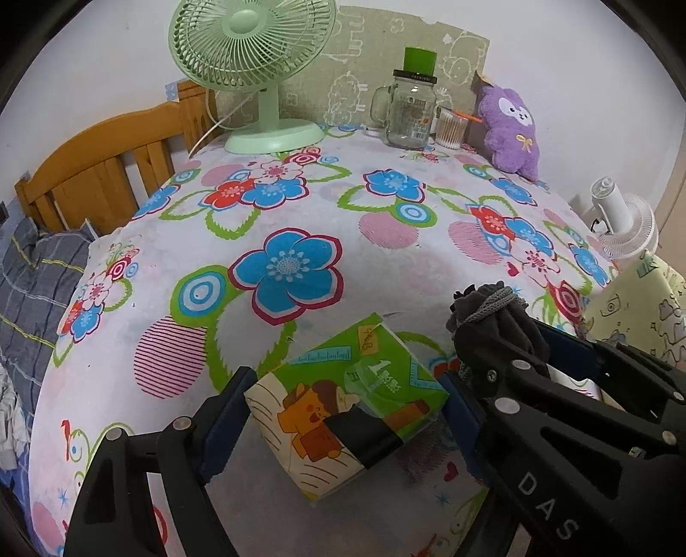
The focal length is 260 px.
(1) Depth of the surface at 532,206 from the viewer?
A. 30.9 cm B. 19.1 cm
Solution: A
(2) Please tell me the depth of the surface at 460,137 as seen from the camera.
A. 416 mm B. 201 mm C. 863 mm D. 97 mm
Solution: A
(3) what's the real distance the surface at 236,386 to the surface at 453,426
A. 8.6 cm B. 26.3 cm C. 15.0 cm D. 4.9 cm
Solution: A
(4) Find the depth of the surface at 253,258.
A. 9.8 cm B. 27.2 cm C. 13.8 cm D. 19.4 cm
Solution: D
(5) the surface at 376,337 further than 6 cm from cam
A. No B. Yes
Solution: B
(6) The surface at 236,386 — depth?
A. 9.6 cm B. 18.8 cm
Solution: A
